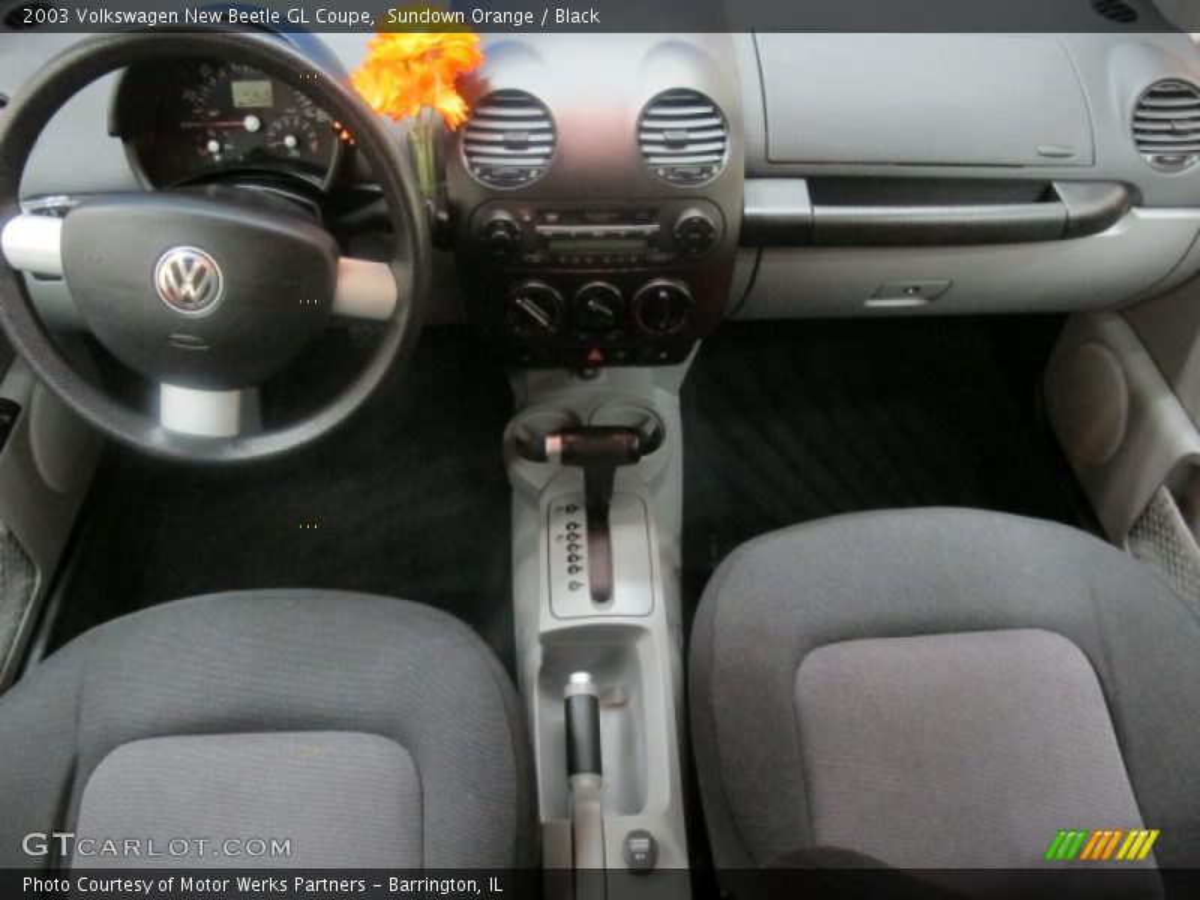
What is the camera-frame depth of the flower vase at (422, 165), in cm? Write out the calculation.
Edge pixels: (428, 107), (431, 208)
Real size across the line of sight ≈ 9.1 cm
Size in pixels = √((431 - 428)² + (208 - 107)²) = 101 px
Focal length ≈ 1020 px
Distance from the camera = focal length · real size / size in pixels = 1020 · 9.1 / 101 = 91.9 cm
